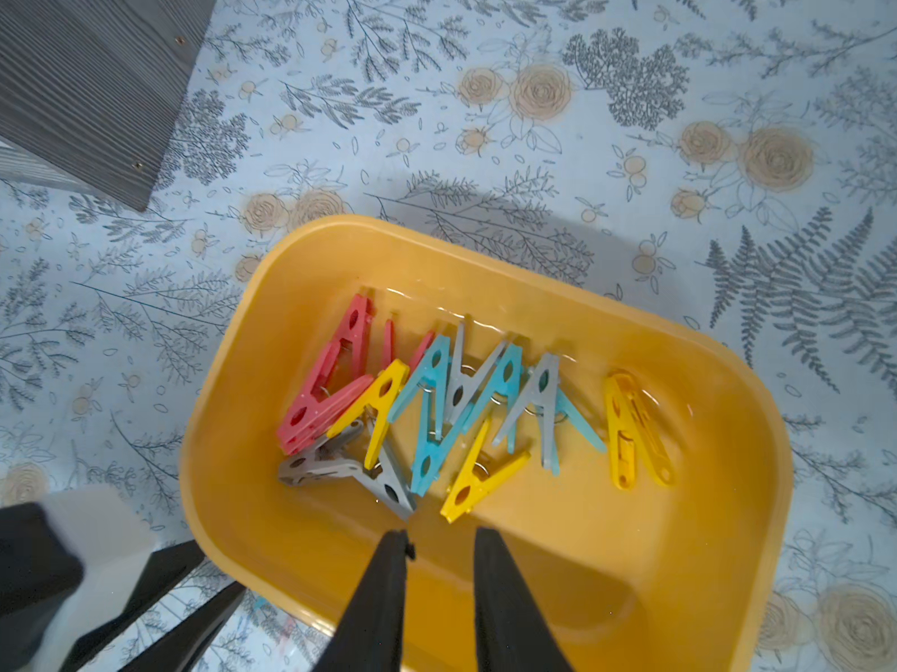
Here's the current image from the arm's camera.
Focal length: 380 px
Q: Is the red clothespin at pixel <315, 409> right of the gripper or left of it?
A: Should be left.
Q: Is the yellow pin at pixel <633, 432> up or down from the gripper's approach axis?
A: For pointing at the yellow pin at pixel <633, 432>, the required vertical shift in the gripper's own frame is down.
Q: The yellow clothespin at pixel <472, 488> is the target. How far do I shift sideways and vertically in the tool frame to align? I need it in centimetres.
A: In the tool frame, pointing the fingers straight at the yellow clothespin at pixel <472, 488> calls for a shift of 1.7 cm to the right and 7.4 cm down.
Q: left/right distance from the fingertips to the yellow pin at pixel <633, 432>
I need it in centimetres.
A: For the yellow pin at pixel <633, 432>: 10.0 cm to the right.
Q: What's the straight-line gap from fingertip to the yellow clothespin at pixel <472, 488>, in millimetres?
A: Distance is 116 mm.
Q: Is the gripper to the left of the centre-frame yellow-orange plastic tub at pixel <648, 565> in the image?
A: Yes
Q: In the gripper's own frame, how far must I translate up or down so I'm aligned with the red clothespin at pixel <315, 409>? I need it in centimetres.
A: The TCP, moving up or down in the tool frame to center on the red clothespin at pixel <315, 409>, needs to go 4.3 cm down.
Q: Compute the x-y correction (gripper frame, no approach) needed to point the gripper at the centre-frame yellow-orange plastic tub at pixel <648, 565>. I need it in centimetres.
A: The alignment correction needed for the centre-frame yellow-orange plastic tub at pixel <648, 565> in the gripper's own frame is 11.0 cm to the right and 10.2 cm down.
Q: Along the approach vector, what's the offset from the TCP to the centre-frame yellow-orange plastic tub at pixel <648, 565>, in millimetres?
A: Still 66 mm.
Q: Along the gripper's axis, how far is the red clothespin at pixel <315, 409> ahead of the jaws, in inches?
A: 4.4 in more.
